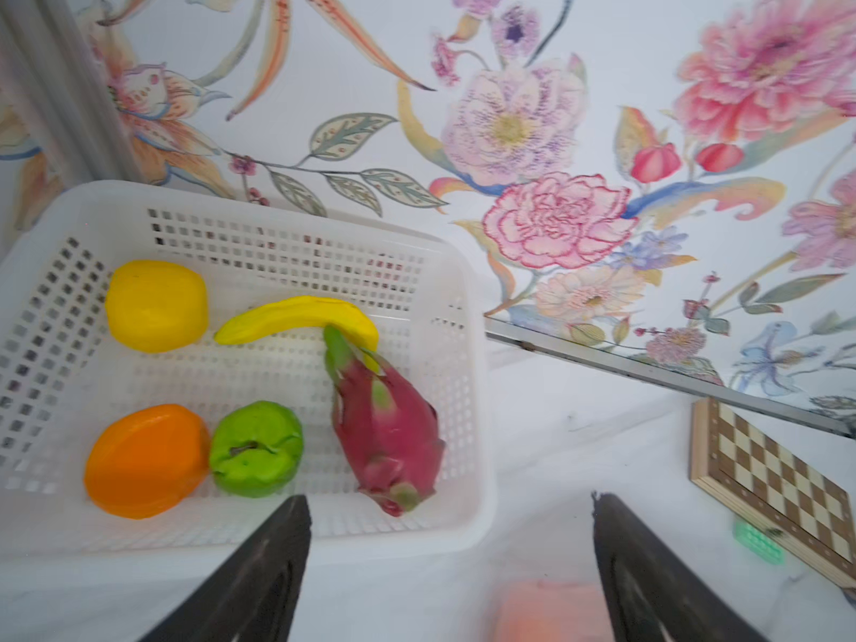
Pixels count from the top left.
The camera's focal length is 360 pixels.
1. Tell me whether the yellow fruit at pixel [156, 302] is left or right of the end effector.
For alignment with the yellow fruit at pixel [156, 302], the direction of travel is left.
2. How far away from the fingertips is the orange at pixel [149, 456], in mm?
Distance from the claw tips to the orange at pixel [149, 456] is estimated at 269 mm.
3. The yellow fruit at pixel [156, 302]: still ahead of the fingertips after they advance 100 mm in the direction they face?
Yep.
